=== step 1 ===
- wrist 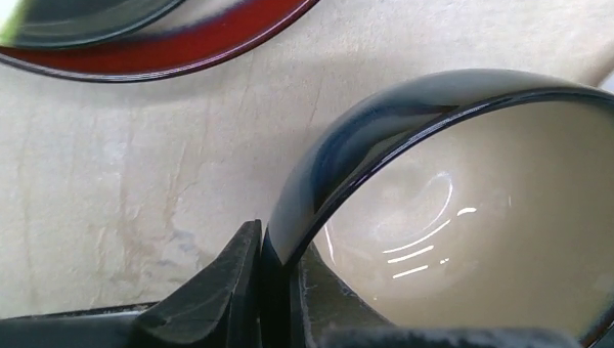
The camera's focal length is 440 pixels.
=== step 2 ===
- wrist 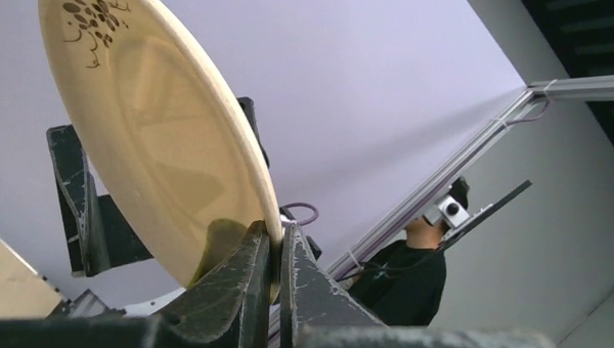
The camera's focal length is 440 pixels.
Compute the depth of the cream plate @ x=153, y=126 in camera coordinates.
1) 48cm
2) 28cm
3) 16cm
3

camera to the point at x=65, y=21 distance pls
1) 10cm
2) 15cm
2

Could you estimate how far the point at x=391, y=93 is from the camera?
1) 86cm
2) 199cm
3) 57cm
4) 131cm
1

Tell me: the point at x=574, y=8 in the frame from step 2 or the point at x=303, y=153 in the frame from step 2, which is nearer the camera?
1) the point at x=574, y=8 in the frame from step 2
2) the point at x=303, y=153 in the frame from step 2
2

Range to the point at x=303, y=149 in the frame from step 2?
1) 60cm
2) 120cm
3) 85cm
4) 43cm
3

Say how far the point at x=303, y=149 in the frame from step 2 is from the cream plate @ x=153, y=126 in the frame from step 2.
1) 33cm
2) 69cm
2

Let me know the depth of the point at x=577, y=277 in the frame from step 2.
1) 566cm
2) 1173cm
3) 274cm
3

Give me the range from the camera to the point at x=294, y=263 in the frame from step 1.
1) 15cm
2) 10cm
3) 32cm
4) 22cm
2

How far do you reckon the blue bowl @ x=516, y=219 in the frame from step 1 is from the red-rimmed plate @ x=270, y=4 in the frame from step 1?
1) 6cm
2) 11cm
2

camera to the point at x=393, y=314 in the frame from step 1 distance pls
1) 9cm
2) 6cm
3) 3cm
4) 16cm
4

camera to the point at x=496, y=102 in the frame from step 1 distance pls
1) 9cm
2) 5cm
1

